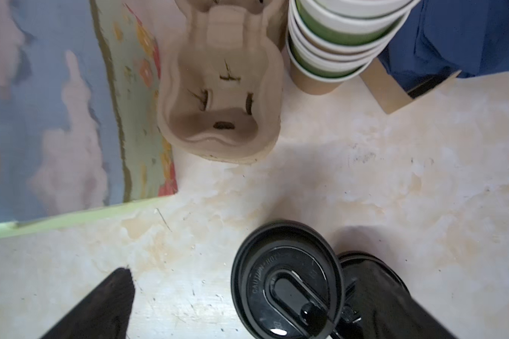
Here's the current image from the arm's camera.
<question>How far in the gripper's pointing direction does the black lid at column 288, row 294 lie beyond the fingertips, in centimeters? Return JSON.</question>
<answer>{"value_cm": 6}</answer>
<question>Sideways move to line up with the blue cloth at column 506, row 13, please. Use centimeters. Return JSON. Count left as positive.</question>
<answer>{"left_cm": -29}</answer>
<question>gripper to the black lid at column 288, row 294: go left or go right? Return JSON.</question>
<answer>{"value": "right"}</answer>
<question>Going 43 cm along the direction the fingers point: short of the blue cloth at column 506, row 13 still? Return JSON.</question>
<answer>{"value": false}</answer>
